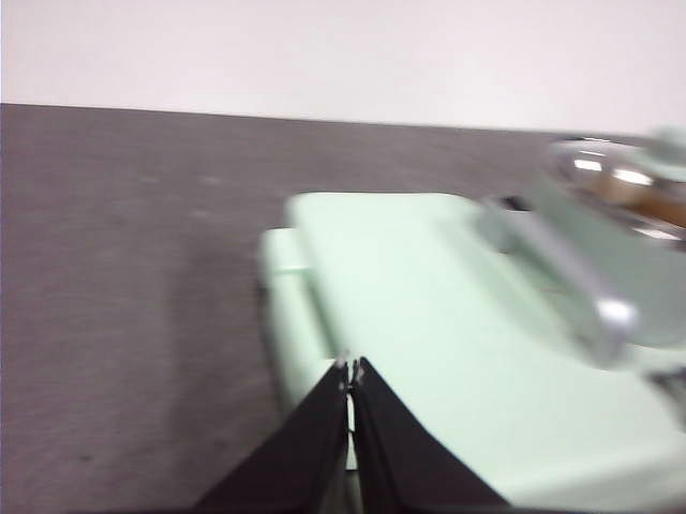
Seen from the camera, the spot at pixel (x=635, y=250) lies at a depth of 31.5 centimetres.
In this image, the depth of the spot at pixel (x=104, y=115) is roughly 64.1 centimetres.
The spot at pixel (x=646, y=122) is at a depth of 96.2 centimetres.
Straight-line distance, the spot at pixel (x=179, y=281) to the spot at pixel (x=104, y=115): 36.0 centimetres.
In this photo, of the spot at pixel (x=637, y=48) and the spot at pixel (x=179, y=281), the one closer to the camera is the spot at pixel (x=179, y=281).
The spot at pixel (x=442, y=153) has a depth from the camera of 72.1 centimetres.
